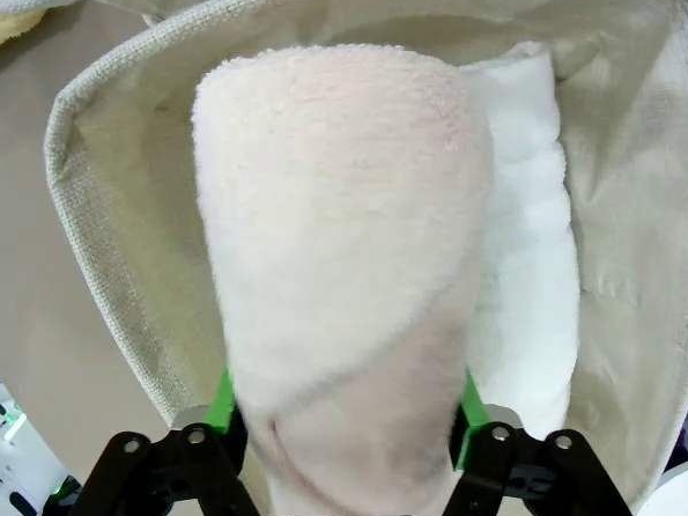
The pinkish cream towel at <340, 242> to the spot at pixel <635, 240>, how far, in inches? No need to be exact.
6 inches
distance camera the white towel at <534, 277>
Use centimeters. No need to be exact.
17 centimeters
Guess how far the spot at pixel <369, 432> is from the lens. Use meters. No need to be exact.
0.09 meters
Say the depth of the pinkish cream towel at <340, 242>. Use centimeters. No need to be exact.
8 centimeters
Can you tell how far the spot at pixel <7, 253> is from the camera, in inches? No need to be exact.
10 inches
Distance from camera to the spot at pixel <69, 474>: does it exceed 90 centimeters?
nope
